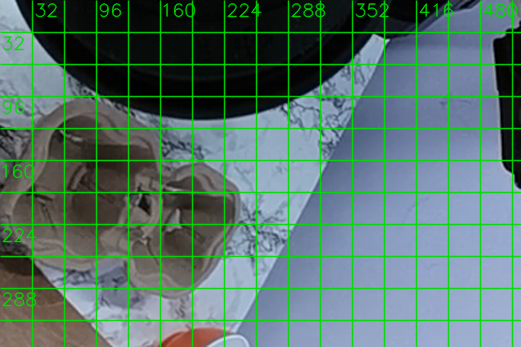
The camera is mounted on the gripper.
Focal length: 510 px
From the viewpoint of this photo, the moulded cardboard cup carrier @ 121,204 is 33 cm away.
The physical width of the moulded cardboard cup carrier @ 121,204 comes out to 10 cm.
